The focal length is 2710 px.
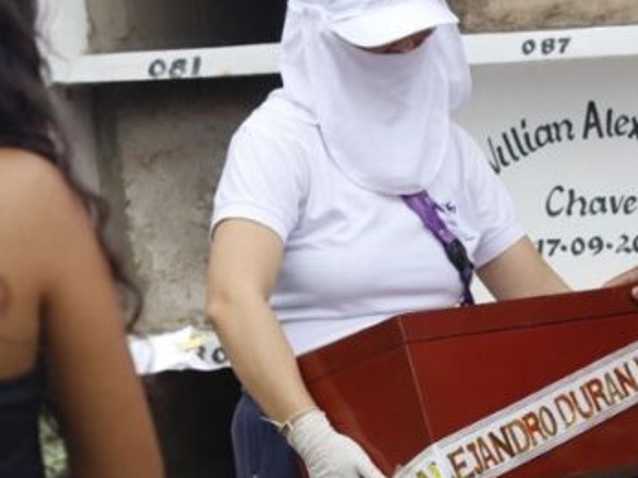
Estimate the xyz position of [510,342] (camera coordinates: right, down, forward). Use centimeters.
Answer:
(25, 13, 351)

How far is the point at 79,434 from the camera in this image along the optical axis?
2245 millimetres

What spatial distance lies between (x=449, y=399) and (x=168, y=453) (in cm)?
157

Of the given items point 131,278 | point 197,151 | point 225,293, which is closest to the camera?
point 131,278

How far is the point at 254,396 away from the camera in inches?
141

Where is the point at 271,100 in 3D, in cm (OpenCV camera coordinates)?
(-7, -19, 380)

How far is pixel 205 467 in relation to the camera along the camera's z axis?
16.9 feet

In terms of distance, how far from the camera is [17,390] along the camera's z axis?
217cm

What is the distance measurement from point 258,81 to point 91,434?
265 centimetres

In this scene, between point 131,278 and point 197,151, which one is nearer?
point 131,278

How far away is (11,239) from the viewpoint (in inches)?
83.9

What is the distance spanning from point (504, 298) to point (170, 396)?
123 centimetres

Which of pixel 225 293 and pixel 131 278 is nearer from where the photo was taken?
pixel 131 278

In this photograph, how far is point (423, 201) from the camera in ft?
12.4

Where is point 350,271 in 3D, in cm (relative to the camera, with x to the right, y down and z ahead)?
(4, 4, 369)

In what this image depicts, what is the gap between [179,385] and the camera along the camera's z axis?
5.03 m

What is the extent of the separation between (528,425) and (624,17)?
1244mm

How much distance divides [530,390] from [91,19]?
5.22ft

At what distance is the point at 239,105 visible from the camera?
485 cm

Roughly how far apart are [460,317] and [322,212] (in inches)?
12.3

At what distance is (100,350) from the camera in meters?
2.19

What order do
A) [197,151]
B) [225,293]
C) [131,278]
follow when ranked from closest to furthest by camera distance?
[131,278]
[225,293]
[197,151]
